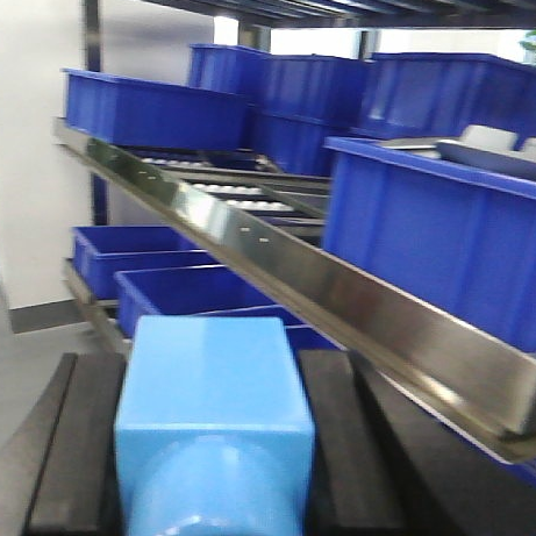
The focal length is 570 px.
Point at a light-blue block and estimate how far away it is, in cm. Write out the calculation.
Position in the image: (214, 424)
Opposite edges: (115, 426), (313, 426)
Size in the image = 313 - 115 = 198 px
Physical size: about 3.0 cm
Depth = focal length * physical size / size in the image = 570 * 3.0 / 198 = 8.6 cm
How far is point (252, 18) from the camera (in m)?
2.082
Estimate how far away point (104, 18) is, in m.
2.021
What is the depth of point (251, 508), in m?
0.077
